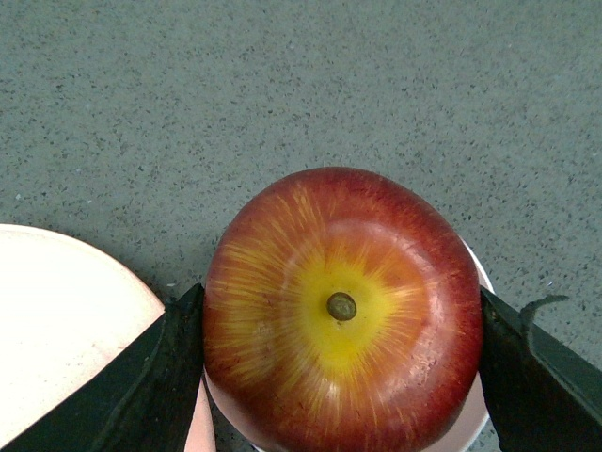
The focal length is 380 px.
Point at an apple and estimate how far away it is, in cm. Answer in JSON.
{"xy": [343, 330], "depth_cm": 8.3}
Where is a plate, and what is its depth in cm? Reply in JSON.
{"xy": [61, 334], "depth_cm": 17.9}
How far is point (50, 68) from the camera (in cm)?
25.2
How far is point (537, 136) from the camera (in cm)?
25.6
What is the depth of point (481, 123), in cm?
25.6
